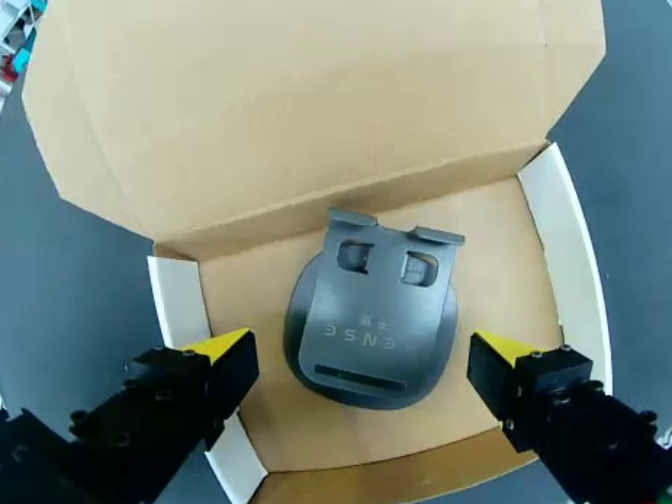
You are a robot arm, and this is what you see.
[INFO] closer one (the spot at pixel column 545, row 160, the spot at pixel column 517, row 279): the spot at pixel column 545, row 160
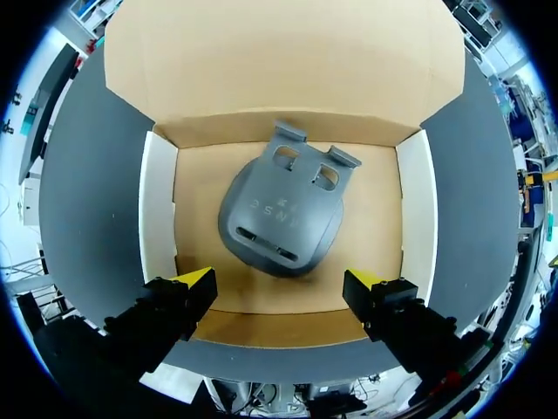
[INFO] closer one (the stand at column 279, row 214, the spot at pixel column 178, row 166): the stand at column 279, row 214
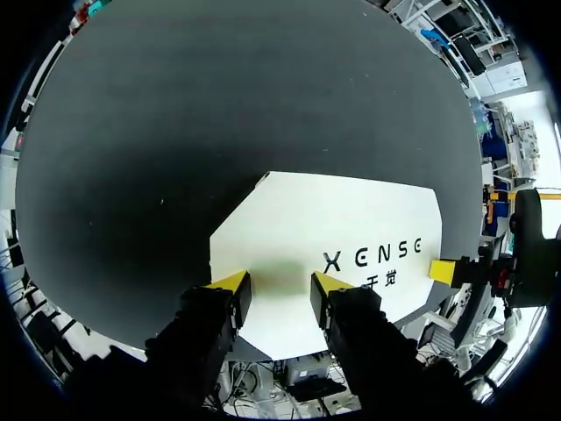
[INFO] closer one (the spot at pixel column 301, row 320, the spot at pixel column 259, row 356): the spot at pixel column 301, row 320
